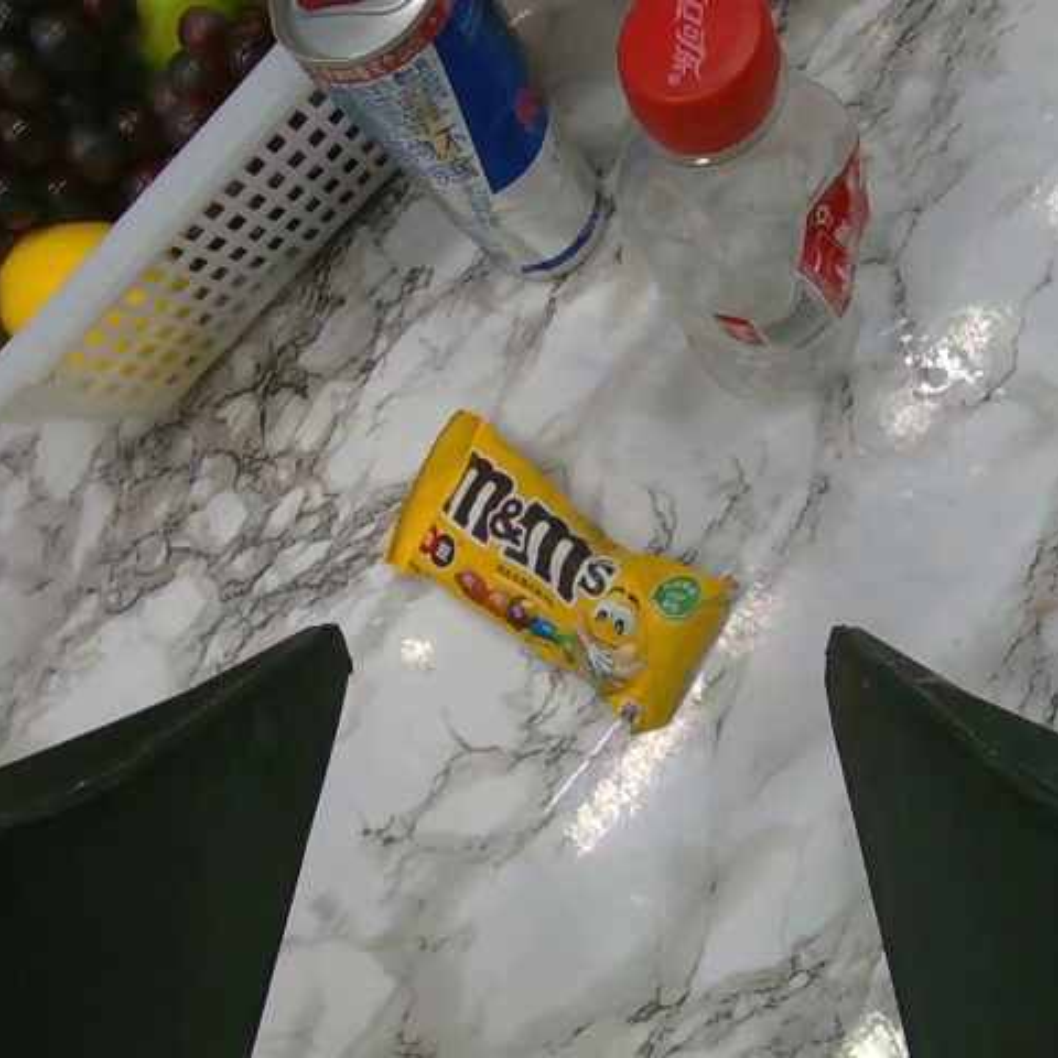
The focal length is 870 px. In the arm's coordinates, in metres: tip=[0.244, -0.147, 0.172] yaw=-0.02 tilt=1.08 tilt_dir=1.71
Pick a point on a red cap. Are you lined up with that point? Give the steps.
Red cap: pixel (697, 60)
Going straight down, the gripper lands at: (735, 671)
Error right in the picture ~ 0.024 m (as if seen from straight overhead; perspective puts the point's pixel left of the landing spot)
Error up in the picture ~ 0.105 m
Picture right, in the arm's axes = (cos(yaw), sin(yaw)) = (cos(-0.02), sin(-0.02)) = (1.000, -0.020)
Picture up, in the arm's axes = (-sin(yaw), cos(yaw)) = (0.020, 1.000)
Move = error right * picture right + error up * picture up = 0.024 * (1.000, -0.020) + 0.105 * (0.020, 1.000) = (0.026, 0.105) m
Goal = tip + move = (0.244, -0.147) + (0.026, 0.105) = (0.270, -0.042) m
Distance to move = sqrt(0.026**2 + 0.105**2) = 0.108 m
Lined up (within 0.02 m)? 0.108 >= 0.02, so no
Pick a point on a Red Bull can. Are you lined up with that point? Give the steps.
Red Bull can: pixel (428, 76)
Going straight down, the gripper lands at: (735, 671)
Error right in the picture ~ -0.053 m
Error up in the picture ~ 0.149 m
Picture right, in the arm's axes = (cos(yaw), sin(yaw)) = (cos(-0.02), sin(-0.02)) = (1.000, -0.020)
Picture up, in the arm's axes = (-sin(yaw), cos(yaw)) = (0.020, 1.000)
Move = error right * picture right + error up * picture up = -0.053 * (1.000, -0.020) + 0.149 * (0.020, 1.000) = (-0.050, 0.150) m
Goal = tip + move = (0.244, -0.147) + (-0.050, 0.150) = (0.194, 0.003) m
Distance to move = sqrt((-0.050)**2 + 0.150**2) = 0.158 m
Lined up (within 0.02 m)? 0.158 >= 0.02, so no
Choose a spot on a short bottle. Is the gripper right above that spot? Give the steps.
Short bottle: pixel (741, 192)
Going straight down, the gripper lands at: (735, 671)
Error right in the picture ~ 0.027 m
Error up in the picture ~ 0.097 m
Picture right, in the arm's axes = (cos(yaw), sin(yaw)) = (cos(-0.02), sin(-0.02)) = (1.000, -0.020)
Picture up, in the arm's axes = (-sin(yaw), cos(yaw)) = (0.020, 1.000)
Move = error right * picture right + error up * picture up = 0.027 * (1.000, -0.020) + 0.097 * (0.020, 1.000) = (0.029, 0.096) m
Goal = tip + move = (0.244, -0.147) + (0.029, 0.096) = (0.273, -0.051) m
Distance to move = sqrt(0.029**2 + 0.096**2) = 0.100 m
Lined up (within 0.02 m)? 0.100 >= 0.02, so no
